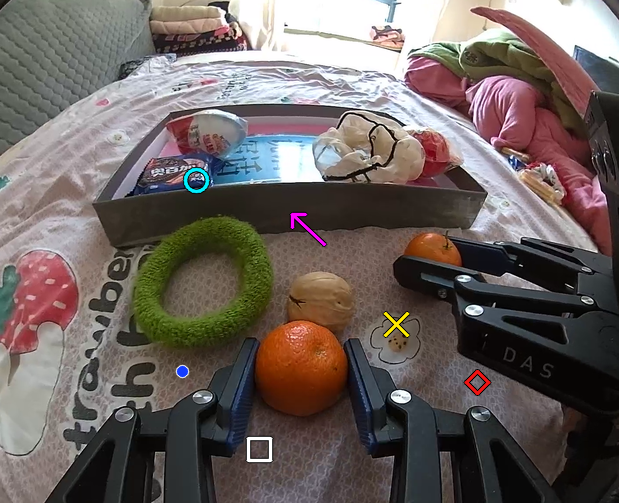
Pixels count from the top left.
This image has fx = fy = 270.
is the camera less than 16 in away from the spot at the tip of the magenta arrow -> yes
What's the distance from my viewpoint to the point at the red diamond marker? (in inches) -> approx. 4.6 in
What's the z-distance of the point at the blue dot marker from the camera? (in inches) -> approx. 4.2 in
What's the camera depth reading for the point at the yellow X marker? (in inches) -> approx. 5.6 in
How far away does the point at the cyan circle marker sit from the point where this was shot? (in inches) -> approx. 6.4 in
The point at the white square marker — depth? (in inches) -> approx. 3.4 in
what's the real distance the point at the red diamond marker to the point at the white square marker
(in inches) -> approx. 4.7 in
